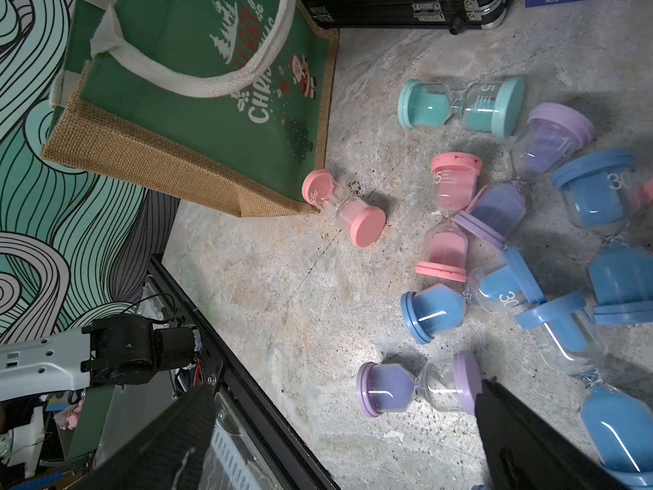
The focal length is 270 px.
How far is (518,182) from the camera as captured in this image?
21.4 centimetres

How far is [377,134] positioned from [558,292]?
23.4 cm

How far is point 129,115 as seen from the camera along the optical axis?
0.711 feet

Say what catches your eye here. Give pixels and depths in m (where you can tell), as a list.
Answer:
- canvas bag [213,104]
- purple hourglass [418,388]: 0.239 m

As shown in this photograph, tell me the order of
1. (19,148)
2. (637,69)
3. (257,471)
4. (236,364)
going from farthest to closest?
(19,148), (236,364), (257,471), (637,69)

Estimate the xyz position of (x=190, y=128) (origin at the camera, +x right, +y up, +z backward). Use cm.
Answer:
(-12.1, 9.7, -25.0)

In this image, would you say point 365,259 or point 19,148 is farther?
point 19,148

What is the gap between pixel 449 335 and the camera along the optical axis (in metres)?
0.251

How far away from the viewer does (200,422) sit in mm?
94

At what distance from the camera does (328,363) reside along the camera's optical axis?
12.86 inches

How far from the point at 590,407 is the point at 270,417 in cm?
33.5

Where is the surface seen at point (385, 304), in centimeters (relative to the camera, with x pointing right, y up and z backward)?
(6.4, -5.9, -29.4)

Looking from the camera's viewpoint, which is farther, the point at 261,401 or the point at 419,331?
the point at 261,401

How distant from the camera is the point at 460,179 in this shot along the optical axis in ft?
0.766

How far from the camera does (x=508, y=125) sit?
8.71 inches

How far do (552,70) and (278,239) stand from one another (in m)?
0.351

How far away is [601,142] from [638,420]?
0.179m

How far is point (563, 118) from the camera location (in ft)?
0.608
